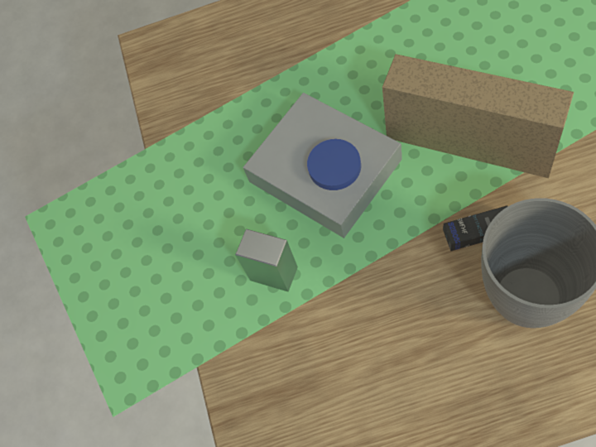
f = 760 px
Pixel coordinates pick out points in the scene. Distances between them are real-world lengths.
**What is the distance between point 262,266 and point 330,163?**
11.6 centimetres.

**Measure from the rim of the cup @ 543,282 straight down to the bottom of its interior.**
9.5 centimetres.

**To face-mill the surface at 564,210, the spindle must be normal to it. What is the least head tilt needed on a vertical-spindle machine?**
89°.

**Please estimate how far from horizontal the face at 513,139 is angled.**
90°.

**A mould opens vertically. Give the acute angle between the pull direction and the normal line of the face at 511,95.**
0°.

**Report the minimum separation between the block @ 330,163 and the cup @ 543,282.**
12.2 centimetres.

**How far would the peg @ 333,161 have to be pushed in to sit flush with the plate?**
0.9 centimetres.

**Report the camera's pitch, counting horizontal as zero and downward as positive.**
63°.

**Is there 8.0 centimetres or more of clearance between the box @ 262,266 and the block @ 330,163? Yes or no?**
No.

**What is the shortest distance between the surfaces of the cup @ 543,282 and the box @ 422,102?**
7.1 centimetres.

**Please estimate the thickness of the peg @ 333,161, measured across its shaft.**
4.8 centimetres.

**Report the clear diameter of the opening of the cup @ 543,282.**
8.1 centimetres.

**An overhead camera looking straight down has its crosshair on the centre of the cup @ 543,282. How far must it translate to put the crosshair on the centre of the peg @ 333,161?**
19.8 centimetres.

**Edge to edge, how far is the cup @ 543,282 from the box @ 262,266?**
15.5 centimetres.

